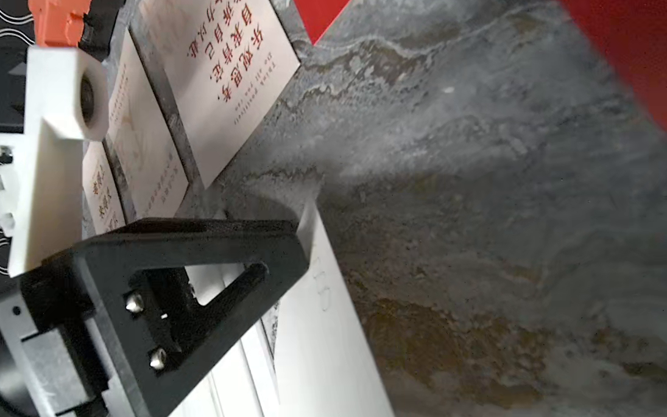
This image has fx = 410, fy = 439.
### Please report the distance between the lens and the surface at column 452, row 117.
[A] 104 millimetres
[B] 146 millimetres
[B]

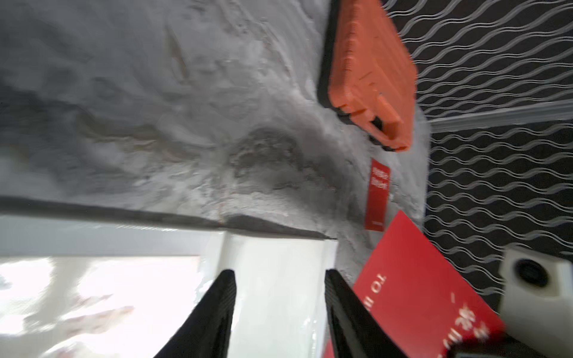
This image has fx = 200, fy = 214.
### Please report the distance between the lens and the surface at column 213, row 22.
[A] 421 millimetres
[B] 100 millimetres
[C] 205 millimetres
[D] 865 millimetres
[C]

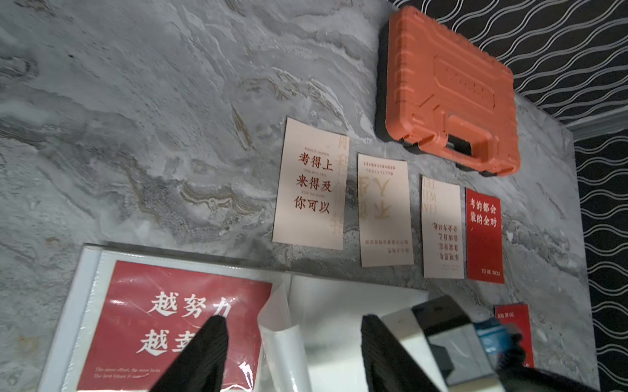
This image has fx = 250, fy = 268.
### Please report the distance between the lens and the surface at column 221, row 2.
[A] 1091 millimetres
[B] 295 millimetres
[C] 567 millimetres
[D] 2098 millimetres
[B]

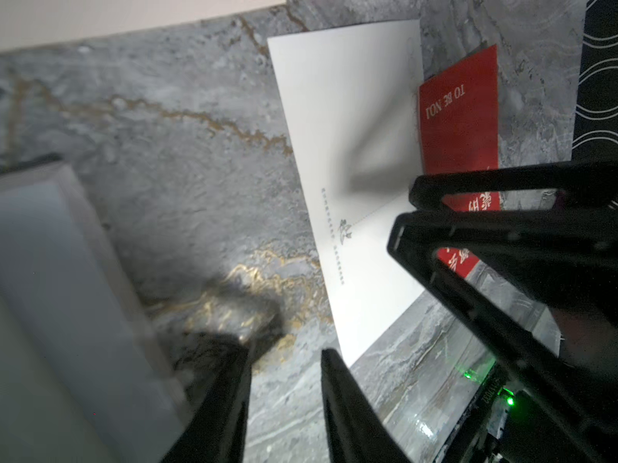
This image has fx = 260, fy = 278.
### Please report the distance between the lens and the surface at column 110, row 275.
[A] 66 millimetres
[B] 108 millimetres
[A]

